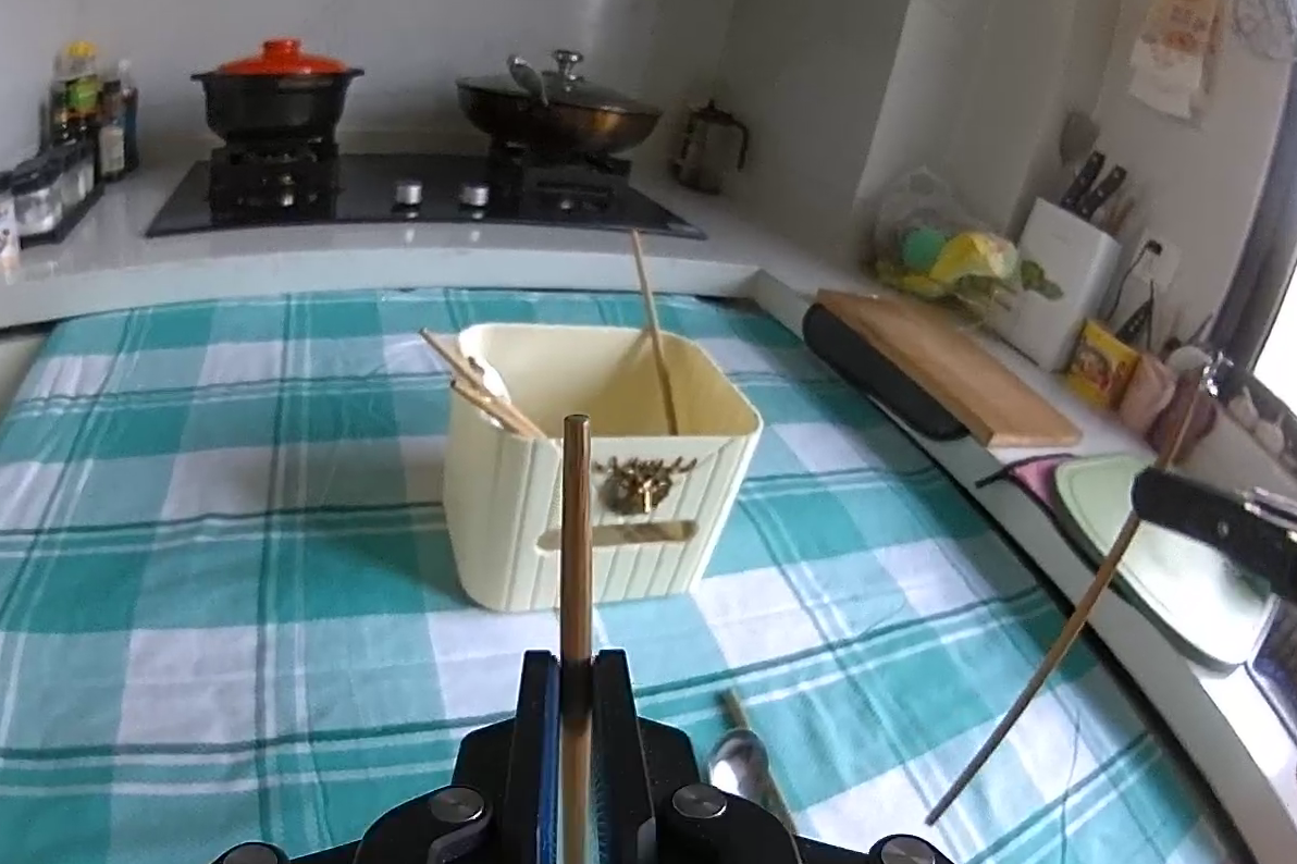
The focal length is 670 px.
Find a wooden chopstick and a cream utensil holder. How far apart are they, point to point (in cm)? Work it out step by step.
Wooden chopstick: at (667, 410), depth ≈ 44.4 cm
Cream utensil holder: at (667, 493), depth ≈ 36.0 cm
Offset in the image plane ≈ 5.8 cm
Depth offset = 44.4 − 36.0 = 8.4 cm
Total distance = √(offset in the image plane² + depth offset²) = √(5.8² + 8.4²) = 10.2 cm
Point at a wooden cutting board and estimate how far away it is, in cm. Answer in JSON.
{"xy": [914, 336], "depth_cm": 71.2}
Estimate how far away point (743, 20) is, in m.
1.07
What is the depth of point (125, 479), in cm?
41.5
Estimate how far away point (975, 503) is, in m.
0.59
